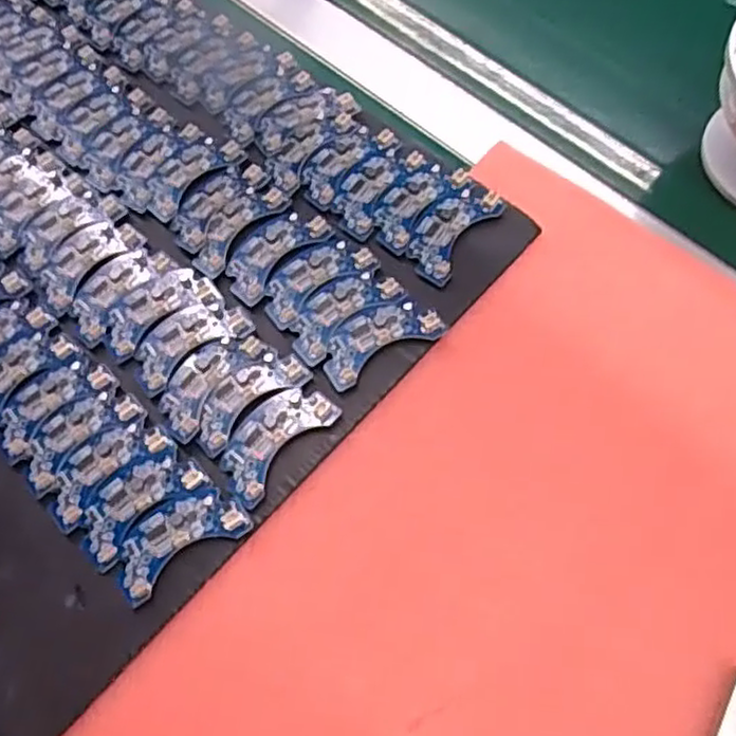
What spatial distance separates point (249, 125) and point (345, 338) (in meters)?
0.158

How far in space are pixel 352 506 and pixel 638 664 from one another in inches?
5.87

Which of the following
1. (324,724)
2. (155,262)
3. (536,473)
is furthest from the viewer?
(155,262)

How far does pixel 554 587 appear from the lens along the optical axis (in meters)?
0.346

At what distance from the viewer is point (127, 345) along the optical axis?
0.388 m

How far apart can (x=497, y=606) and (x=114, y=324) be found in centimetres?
24.4

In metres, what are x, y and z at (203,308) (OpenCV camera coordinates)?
(-0.088, -0.032, 0.393)

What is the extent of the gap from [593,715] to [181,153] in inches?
14.52

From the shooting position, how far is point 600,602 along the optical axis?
1.137 feet

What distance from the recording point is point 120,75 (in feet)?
1.524

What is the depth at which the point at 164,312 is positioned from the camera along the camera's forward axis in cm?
39.5

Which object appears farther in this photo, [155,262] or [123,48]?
[123,48]

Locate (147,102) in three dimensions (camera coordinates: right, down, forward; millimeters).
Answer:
(-137, -165, 454)

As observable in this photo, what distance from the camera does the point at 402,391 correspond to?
37.8cm

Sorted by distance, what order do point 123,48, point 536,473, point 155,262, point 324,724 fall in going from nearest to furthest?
point 324,724, point 536,473, point 155,262, point 123,48

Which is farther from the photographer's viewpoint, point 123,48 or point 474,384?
point 123,48

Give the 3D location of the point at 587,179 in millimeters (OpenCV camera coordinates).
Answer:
(132, -114, 441)

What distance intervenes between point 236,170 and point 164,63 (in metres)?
0.103

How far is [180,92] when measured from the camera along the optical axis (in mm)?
459

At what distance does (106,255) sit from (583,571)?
11.95 inches

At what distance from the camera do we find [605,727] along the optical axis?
0.321 m

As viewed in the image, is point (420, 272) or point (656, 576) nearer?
point (656, 576)

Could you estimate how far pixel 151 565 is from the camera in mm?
340
